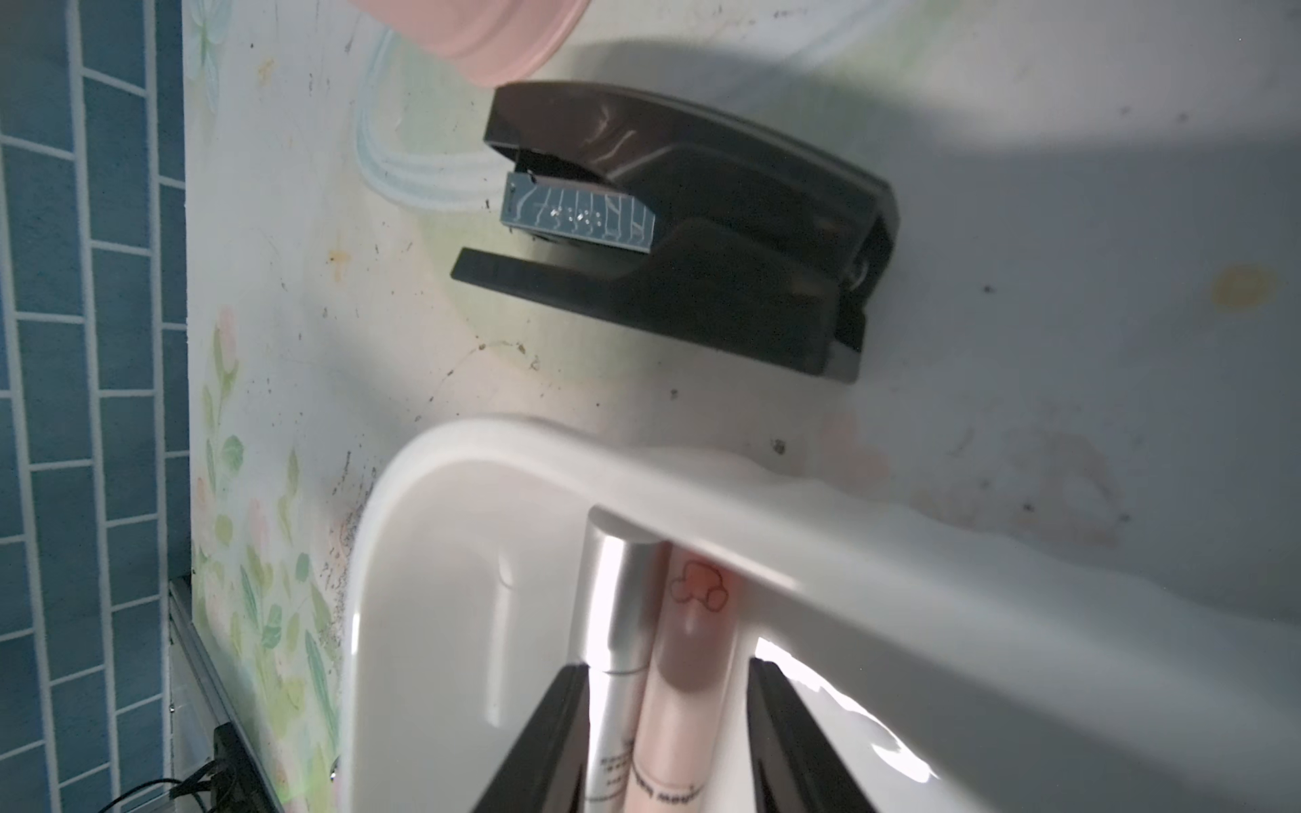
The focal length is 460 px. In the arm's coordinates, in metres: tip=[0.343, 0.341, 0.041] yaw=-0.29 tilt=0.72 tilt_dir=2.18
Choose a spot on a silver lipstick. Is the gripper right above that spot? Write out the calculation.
Silver lipstick: at (625, 641)
Where the gripper would land: (665, 674)
Gap right in the picture ~ -0.006 m
Gap up in the picture ~ 0.007 m
Picture right, in the arm's axes = (cos(yaw), sin(yaw)) = (cos(-0.29), sin(-0.29)) = (0.958, -0.286)
Picture up, in the arm's axes = (-sin(yaw), cos(yaw)) = (0.286, 0.958)
Move = gap right * picture right + gap up * picture up = -0.006 * (0.958, -0.286) + 0.007 * (0.286, 0.958) = (-0.004, 0.008) m
New position = tip + move = (0.343, 0.341) + (-0.004, 0.008) = (0.339, 0.349) m
Length of the move = sqrt((-0.004)**2 + 0.008**2) = 0.009 m
Lined up (within 0.02 m)? 0.009 < 0.02, so yes
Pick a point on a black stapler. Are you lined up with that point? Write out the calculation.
Black stapler: at (761, 227)
Where the gripper would land: (665, 674)
Gap right in the picture ~ 0.021 m
Gap up in the picture ~ 0.083 m
Picture right, in the arm's axes = (cos(yaw), sin(yaw)) = (cos(-0.29), sin(-0.29)) = (0.958, -0.286)
Picture up, in the arm's axes = (-sin(yaw), cos(yaw)) = (0.286, 0.958)
Move = gap right * picture right + gap up * picture up = 0.021 * (0.958, -0.286) + 0.083 * (0.286, 0.958) = (0.044, 0.074) m
New position = tip + move = (0.343, 0.341) + (0.044, 0.074) = (0.387, 0.415) m
Length of the move = sqrt(0.044**2 + 0.074**2) = 0.086 m
Lined up (within 0.02 m)? 0.086 >= 0.02, so no
